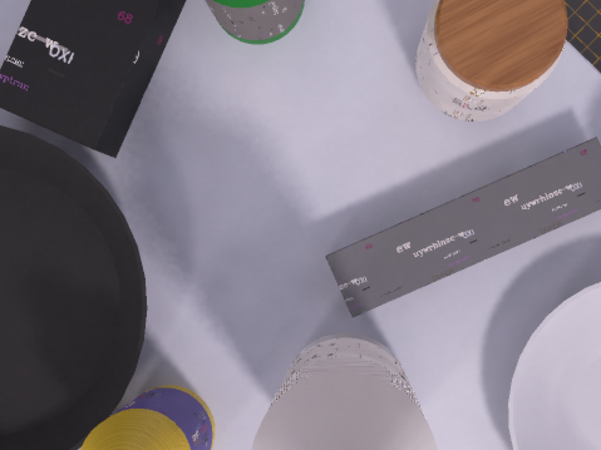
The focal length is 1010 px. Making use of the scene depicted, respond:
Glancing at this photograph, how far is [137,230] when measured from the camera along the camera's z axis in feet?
2.32

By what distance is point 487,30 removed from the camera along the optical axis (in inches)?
22.35

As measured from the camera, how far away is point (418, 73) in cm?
68.1

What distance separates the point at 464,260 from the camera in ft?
2.16

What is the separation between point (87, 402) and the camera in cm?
68.8

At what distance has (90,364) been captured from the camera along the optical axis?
701 millimetres

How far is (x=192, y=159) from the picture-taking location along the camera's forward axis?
705 mm
